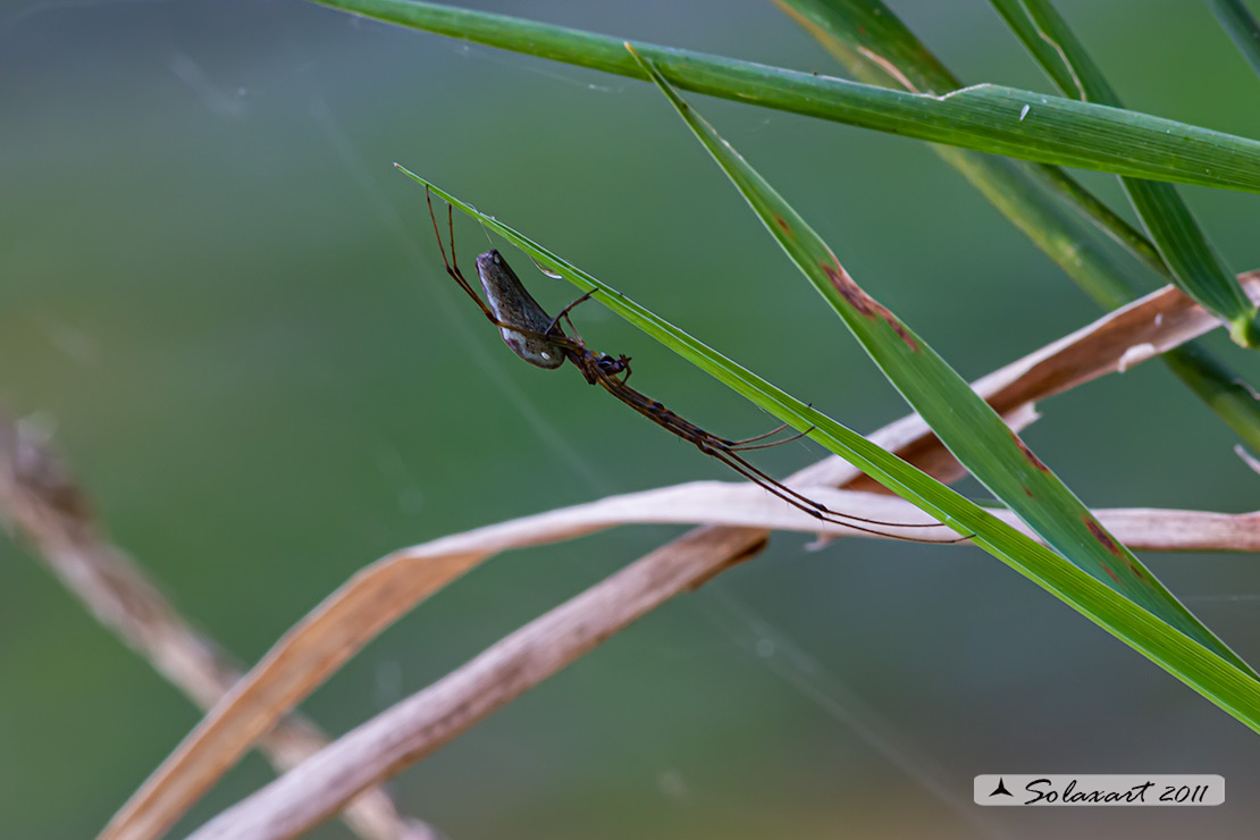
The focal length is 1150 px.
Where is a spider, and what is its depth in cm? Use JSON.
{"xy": [614, 376], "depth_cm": 7.0}
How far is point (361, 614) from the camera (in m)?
0.079
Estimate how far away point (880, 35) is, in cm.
5.6
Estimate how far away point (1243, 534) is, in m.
0.057
